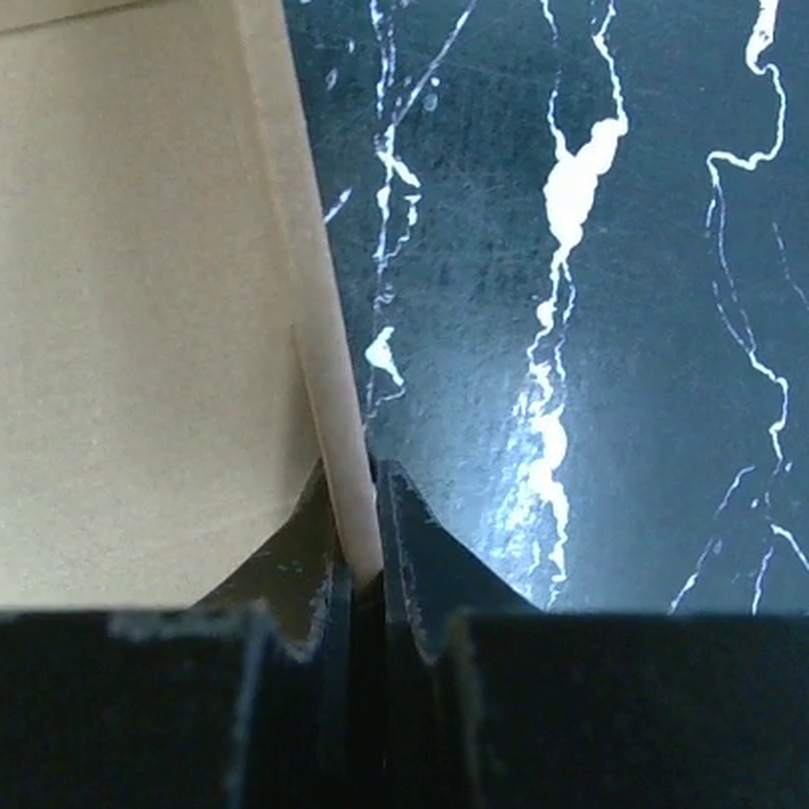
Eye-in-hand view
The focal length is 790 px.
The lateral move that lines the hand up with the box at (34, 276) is 2.3 inches to the left.
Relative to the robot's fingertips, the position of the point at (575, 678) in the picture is lower.
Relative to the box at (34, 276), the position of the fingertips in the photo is lower.
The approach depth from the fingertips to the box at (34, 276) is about 0.8 inches.
